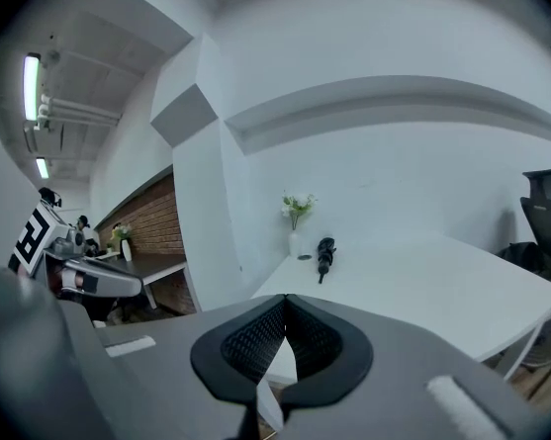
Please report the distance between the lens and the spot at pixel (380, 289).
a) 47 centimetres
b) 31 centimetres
b

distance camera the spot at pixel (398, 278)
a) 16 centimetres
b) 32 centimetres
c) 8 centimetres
b

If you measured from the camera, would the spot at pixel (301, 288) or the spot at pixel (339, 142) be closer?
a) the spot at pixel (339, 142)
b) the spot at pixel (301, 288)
b

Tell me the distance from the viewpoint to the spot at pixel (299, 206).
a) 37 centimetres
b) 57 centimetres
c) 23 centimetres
b

